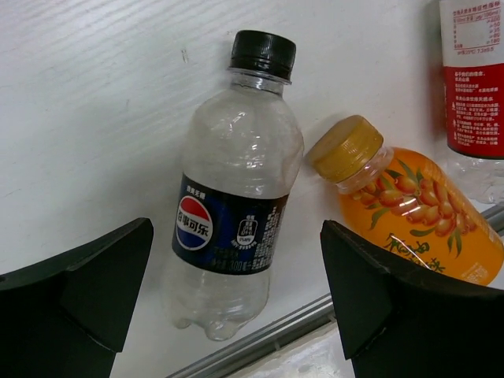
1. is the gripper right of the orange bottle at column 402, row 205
No
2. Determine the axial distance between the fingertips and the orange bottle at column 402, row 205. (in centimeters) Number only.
1.4
